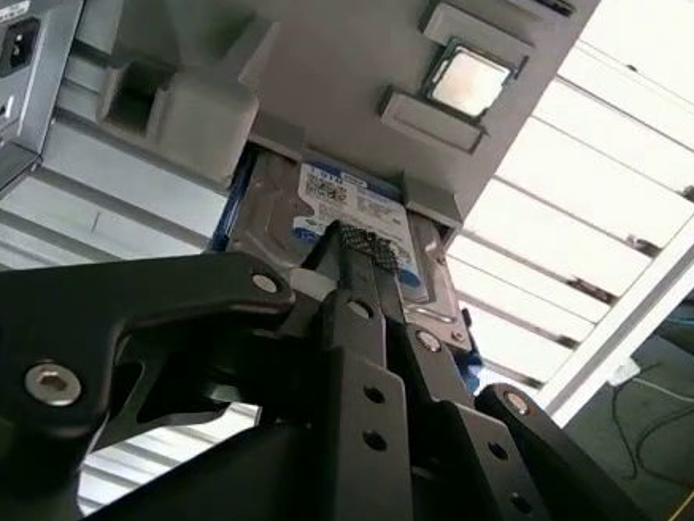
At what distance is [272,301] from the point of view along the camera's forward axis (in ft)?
0.37

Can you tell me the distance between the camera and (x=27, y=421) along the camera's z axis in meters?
0.06

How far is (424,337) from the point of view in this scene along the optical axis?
0.430ft

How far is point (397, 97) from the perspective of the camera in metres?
0.34

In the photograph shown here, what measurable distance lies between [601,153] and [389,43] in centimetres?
13.8

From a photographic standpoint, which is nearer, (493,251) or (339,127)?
(339,127)

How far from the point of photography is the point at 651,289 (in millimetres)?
416

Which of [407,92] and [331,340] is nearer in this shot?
[331,340]

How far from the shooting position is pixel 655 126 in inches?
14.30

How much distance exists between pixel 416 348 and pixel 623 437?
5.442 feet

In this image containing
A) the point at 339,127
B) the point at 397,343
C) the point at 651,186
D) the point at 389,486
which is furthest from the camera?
the point at 651,186

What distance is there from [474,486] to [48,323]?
6.0 centimetres

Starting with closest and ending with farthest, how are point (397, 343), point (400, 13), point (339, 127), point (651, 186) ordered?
point (397, 343) → point (400, 13) → point (339, 127) → point (651, 186)

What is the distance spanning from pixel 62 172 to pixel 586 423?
58.55 inches

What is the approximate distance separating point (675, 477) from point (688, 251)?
4.944ft

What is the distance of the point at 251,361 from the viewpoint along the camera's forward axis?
0.362ft

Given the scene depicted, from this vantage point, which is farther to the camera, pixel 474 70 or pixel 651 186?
pixel 651 186

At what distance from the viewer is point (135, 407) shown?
0.316ft

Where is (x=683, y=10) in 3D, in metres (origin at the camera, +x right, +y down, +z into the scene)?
(0.170, -0.126, 0.335)

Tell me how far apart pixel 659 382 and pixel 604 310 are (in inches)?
48.30

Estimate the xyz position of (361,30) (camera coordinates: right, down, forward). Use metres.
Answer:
(0.007, -0.117, 0.329)

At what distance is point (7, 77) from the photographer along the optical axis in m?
0.30

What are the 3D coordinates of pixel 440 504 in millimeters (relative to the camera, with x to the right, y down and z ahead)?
(13, 35, 88)
